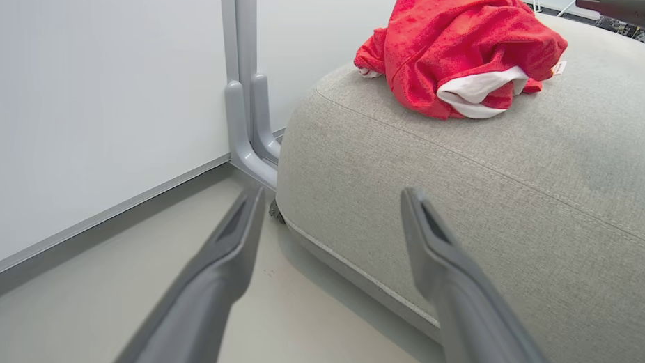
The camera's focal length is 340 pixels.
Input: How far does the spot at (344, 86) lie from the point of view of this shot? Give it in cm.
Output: 47.3 centimeters.
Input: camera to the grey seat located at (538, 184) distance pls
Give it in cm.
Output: 33.6 centimeters.
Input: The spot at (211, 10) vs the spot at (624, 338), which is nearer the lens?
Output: The spot at (624, 338).
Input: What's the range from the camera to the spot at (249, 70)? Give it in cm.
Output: 73.5 centimeters.
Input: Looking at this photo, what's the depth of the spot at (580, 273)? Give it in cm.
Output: 31.0 centimeters.
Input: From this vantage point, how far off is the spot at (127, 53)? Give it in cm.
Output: 53.3 centimeters.
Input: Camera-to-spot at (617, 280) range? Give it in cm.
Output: 29.5 centimeters.
